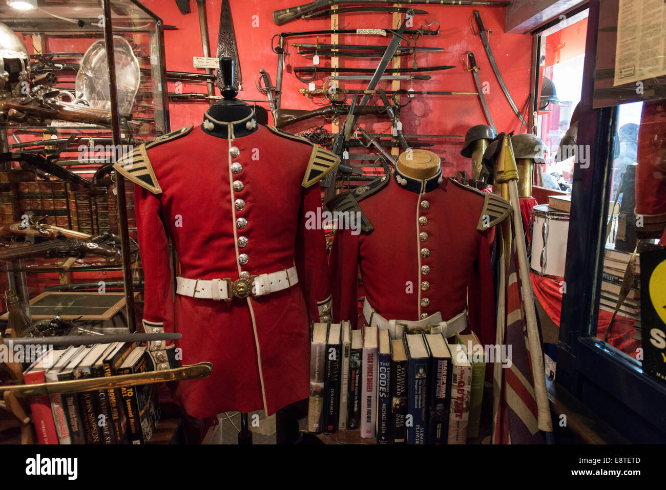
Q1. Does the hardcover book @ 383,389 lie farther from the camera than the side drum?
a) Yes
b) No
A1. b)

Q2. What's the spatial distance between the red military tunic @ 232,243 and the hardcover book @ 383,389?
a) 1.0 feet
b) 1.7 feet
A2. b)

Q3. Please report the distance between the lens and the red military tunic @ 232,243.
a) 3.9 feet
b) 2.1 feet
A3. a)

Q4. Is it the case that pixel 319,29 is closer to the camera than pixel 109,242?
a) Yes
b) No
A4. b)

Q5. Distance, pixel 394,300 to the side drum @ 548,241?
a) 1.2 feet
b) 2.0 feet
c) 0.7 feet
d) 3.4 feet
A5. d)

